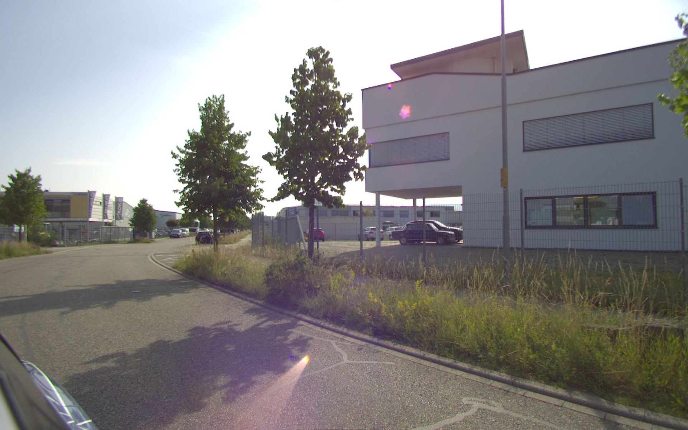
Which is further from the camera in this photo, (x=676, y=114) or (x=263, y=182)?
(x=676, y=114)

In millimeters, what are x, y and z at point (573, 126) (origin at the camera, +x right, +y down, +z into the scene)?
(11392, -4105, 17348)

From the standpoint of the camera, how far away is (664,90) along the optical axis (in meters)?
3.48

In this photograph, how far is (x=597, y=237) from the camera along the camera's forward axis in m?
16.7

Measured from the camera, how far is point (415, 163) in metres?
21.3

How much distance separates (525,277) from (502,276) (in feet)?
1.88

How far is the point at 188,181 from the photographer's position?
1181cm

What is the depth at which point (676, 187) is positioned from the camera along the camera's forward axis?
15.3m

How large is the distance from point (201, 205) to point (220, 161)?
5.30 feet

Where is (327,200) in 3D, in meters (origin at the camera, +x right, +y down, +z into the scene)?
(-0.23, -0.27, 7.45)

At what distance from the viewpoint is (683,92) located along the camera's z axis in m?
3.39

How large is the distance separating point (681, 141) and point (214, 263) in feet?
63.4

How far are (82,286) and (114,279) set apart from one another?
1315 millimetres

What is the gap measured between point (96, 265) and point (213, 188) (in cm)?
814

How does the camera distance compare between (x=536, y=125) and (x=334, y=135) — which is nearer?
(x=334, y=135)

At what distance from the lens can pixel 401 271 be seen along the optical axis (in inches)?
394

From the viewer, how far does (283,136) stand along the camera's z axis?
7063 millimetres

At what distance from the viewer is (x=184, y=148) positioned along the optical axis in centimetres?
1221

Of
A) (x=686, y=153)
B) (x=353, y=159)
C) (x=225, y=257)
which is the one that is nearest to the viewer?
(x=353, y=159)

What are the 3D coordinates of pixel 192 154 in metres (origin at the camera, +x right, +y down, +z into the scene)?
(-4.75, -1.86, 11.60)

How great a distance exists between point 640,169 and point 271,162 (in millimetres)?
17214

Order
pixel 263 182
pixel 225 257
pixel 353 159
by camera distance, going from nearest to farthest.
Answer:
pixel 353 159 < pixel 225 257 < pixel 263 182
